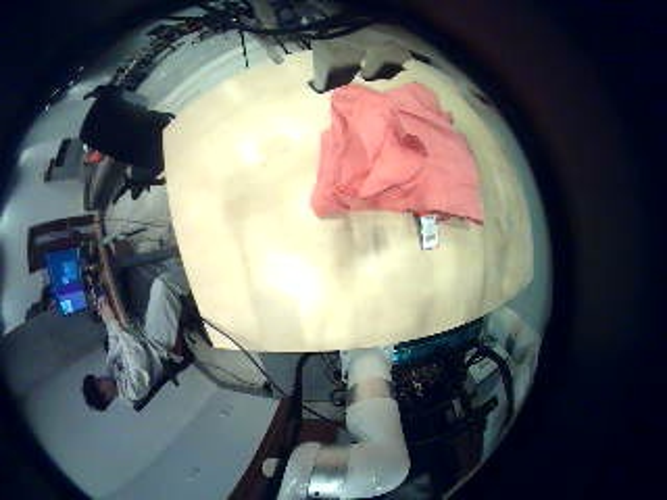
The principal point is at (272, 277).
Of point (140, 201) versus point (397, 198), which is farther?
point (140, 201)

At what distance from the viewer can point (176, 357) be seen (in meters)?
1.076

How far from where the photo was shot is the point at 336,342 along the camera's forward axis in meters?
0.308

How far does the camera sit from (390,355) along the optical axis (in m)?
0.301

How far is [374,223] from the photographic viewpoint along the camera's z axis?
22.9cm

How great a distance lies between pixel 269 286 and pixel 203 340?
5.451 ft

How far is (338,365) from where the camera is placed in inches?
17.90

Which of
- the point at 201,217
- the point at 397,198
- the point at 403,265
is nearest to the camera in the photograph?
the point at 397,198

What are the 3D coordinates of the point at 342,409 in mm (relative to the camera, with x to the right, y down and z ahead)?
(451, 853, 752)

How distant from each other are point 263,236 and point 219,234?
111mm

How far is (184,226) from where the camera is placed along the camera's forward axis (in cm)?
37.8

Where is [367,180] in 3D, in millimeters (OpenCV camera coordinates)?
(129, -132, 170)

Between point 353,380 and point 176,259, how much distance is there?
1358 mm

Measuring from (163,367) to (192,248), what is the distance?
3.367ft

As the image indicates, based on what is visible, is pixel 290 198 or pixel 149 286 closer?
pixel 290 198

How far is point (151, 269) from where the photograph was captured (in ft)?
3.073

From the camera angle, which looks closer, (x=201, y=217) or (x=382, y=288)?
(x=382, y=288)

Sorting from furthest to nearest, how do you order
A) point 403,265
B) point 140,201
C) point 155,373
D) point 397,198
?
1. point 140,201
2. point 155,373
3. point 403,265
4. point 397,198

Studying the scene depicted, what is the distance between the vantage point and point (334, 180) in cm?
16.5

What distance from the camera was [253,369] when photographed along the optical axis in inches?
57.47

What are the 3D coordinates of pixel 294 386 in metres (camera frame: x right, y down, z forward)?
(0.046, 0.229, 0.283)

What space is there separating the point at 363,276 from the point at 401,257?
0.254 ft

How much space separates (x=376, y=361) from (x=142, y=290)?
4.338 ft
